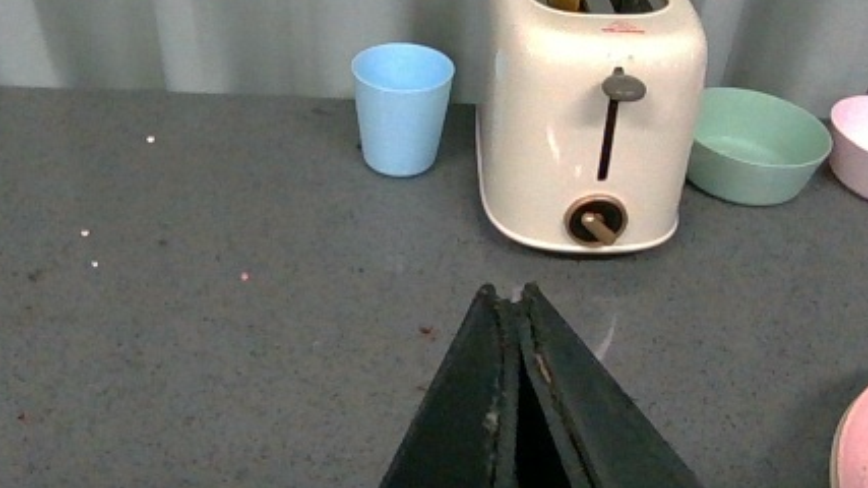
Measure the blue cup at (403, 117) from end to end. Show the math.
True size ~ 10.3 cm
Opposite edges: (403, 43), (403, 175)
Apparent size = 175 - 43 = 132 px
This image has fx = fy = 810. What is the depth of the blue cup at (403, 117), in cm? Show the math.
Distance = focal length * true size / apparent size = 810 * 10.3 / 132 = 63.2 cm
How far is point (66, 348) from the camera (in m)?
0.47
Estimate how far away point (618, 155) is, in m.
0.50
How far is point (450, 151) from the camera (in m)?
0.66
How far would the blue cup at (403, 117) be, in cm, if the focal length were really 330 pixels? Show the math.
Distance = focal length * true size / apparent size = 330 * 10.3 / 132 = 25.8 cm
